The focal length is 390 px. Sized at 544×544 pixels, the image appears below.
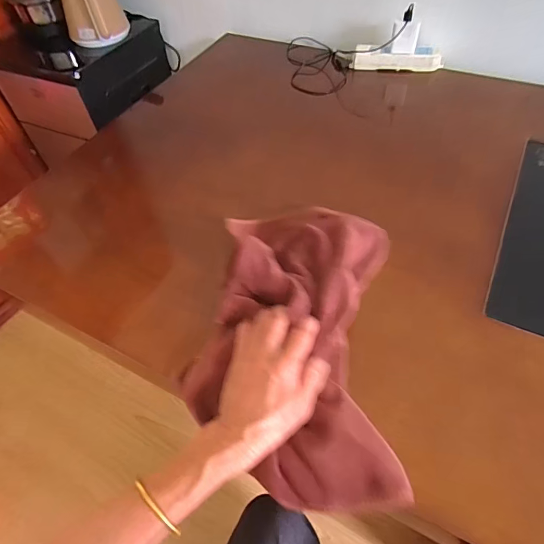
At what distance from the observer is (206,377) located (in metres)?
0.41

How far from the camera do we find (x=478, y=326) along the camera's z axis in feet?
1.45

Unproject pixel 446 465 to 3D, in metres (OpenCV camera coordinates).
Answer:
(0.165, 0.182, 0.371)

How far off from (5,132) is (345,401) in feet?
4.23

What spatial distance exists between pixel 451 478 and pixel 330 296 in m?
0.21

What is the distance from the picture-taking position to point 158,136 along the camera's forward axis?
0.68m

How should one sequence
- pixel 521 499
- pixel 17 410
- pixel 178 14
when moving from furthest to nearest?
pixel 17 410 > pixel 178 14 > pixel 521 499

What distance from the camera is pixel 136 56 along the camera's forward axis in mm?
1050

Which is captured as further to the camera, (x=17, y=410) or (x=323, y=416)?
(x=17, y=410)

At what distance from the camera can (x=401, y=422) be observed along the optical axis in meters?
0.40

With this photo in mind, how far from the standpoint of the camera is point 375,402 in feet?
1.37

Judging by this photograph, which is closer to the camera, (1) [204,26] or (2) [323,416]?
(2) [323,416]

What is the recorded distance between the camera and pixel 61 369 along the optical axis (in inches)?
47.94

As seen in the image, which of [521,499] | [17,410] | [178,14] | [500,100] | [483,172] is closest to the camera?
[521,499]

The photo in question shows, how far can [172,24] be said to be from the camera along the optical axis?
1089mm

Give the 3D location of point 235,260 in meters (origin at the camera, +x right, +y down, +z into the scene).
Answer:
(-0.043, -0.013, 0.457)

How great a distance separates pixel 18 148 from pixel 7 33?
31.1 centimetres

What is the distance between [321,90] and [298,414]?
0.66 metres

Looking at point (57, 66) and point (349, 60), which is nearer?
point (349, 60)

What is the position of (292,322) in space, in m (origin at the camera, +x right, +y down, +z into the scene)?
(0.022, 0.054, 0.419)

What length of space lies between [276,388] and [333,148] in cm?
43.6

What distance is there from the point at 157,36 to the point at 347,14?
0.52m

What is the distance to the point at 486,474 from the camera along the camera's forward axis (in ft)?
1.18
